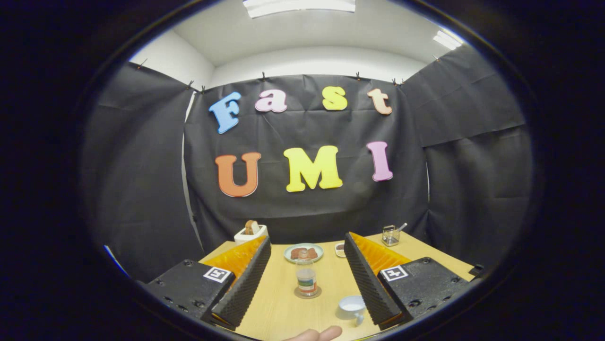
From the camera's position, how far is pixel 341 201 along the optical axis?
0.92m

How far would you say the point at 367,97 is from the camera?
101.4cm

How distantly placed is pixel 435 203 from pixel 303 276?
1.12 meters

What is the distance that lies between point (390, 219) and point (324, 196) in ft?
1.72

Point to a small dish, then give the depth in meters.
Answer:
[339,249], 0.706 meters

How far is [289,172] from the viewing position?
3.047 feet

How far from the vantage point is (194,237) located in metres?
0.79

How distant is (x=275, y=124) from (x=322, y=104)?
0.37m

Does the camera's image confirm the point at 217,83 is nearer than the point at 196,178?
No

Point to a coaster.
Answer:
[307,296]

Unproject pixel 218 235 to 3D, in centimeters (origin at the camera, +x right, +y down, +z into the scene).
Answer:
(-61.6, 46.7, 88.0)

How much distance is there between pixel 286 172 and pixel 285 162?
0.07m

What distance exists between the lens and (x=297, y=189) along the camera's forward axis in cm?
91.8

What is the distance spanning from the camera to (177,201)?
726mm

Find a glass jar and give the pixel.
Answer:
(391,235)

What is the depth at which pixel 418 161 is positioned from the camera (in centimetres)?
95.4

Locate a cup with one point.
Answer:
(352,306)

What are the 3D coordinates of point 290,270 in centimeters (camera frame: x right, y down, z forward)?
(-7.1, 46.2, 54.6)

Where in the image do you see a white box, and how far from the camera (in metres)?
(250, 233), 0.677 metres

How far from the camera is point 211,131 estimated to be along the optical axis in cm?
92.5

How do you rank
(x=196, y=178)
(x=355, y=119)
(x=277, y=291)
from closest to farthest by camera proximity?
(x=277, y=291) < (x=196, y=178) < (x=355, y=119)

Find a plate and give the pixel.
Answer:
[303,252]

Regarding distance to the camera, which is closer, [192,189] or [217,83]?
[192,189]
